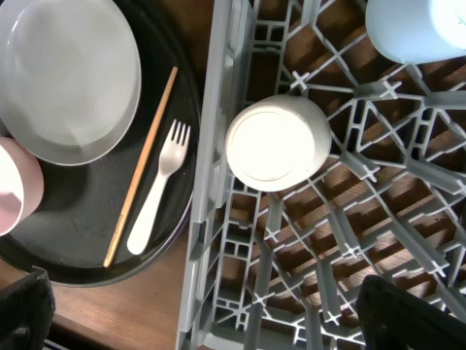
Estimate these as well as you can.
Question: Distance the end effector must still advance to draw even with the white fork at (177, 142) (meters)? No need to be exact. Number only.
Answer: 0.23

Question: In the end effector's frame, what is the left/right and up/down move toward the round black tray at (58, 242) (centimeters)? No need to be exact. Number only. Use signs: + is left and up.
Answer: +18, -17

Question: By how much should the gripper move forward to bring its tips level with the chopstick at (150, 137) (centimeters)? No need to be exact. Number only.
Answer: 24

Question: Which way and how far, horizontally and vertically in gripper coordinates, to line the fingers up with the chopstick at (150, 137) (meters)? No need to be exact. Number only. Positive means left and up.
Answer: +0.05, -0.03

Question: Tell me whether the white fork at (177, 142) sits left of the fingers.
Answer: yes

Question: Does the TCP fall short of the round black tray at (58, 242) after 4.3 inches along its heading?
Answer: yes

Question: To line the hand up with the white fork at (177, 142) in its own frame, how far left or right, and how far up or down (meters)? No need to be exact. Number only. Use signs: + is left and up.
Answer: +0.03, -0.03

